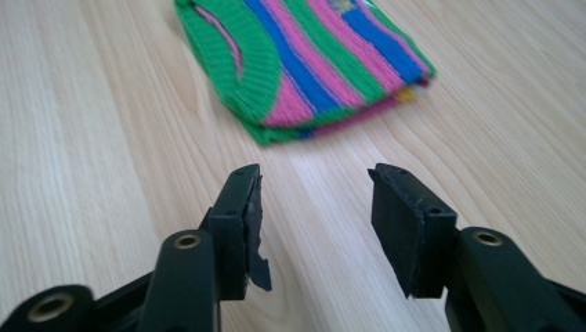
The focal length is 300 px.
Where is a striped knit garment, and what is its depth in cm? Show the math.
Position in the image: (310, 62)
Opposite edges: (206, 71), (434, 71)
Apparent size = 434 - 206 = 228 px
Real size ≈ 14.2 cm
Depth = focal length · real size / apparent size = 300 · 14.2 / 228 = 18.7 cm
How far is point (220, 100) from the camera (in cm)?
17.7
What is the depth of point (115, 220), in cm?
14.0
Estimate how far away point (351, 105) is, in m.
0.17
